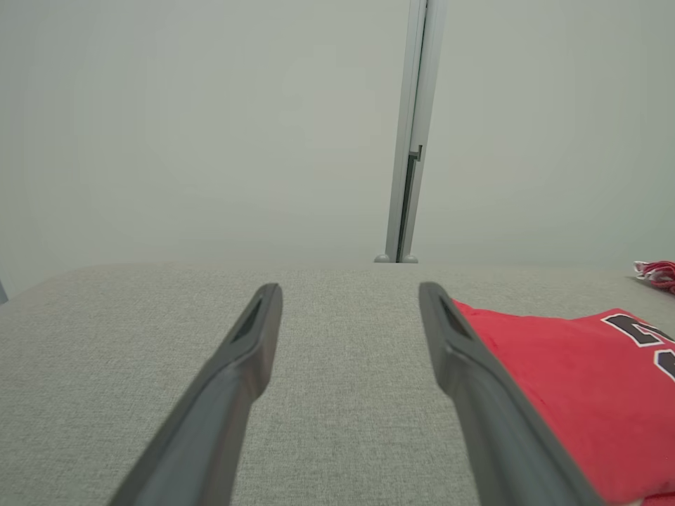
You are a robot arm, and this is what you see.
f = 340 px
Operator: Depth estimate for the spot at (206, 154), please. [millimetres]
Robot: 772 millimetres.
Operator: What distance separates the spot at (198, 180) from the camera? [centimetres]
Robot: 79.4 centimetres.
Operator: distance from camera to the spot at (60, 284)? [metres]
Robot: 0.452 metres.
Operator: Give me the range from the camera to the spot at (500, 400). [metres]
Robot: 0.063 metres.
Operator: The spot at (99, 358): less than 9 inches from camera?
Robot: Nope.
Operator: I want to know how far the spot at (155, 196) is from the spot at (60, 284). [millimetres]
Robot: 397 millimetres.
